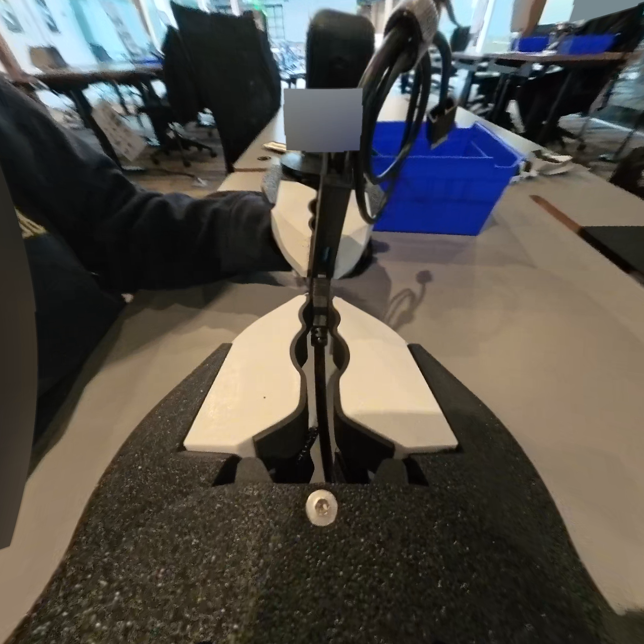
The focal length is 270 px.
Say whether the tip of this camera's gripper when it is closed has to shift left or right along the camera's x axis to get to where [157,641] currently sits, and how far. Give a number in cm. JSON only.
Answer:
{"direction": "left", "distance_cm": 2.1}

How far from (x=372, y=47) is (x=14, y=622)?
1.239 feet

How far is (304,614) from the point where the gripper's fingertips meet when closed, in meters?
0.117

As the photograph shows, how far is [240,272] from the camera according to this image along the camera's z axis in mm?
327

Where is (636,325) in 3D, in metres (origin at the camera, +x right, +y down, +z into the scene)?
(0.305, 0.003, 0.262)

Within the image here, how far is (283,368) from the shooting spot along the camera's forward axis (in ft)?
0.275

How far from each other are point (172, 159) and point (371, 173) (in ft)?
13.070

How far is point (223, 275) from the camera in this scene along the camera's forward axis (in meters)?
0.327

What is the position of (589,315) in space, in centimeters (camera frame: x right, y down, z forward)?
(27.1, -0.7, 27.3)

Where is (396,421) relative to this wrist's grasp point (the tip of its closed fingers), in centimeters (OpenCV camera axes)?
(1.9, 3.5, -7.5)

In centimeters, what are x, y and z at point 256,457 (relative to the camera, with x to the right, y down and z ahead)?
(-1.5, 3.2, 6.3)

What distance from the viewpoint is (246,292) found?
0.314m

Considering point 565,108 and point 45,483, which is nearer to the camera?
point 45,483

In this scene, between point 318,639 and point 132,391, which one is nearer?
point 318,639

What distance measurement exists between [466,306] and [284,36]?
19.472ft

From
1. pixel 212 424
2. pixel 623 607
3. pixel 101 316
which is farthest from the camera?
pixel 101 316

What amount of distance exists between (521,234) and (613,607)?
396 millimetres

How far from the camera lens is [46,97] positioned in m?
3.525

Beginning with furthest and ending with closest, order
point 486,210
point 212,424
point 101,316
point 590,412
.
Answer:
point 486,210
point 101,316
point 590,412
point 212,424

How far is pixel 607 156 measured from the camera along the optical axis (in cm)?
277.0

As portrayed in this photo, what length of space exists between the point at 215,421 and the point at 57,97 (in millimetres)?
5883

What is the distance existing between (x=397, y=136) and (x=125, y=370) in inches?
20.83

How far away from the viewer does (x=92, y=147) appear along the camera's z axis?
293 millimetres

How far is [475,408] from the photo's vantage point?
0.071 m

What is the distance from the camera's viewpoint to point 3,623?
0.135m

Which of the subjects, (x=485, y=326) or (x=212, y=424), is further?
(x=485, y=326)

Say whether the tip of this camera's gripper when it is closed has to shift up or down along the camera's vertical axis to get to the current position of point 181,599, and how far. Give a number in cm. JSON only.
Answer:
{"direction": "down", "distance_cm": 5.0}
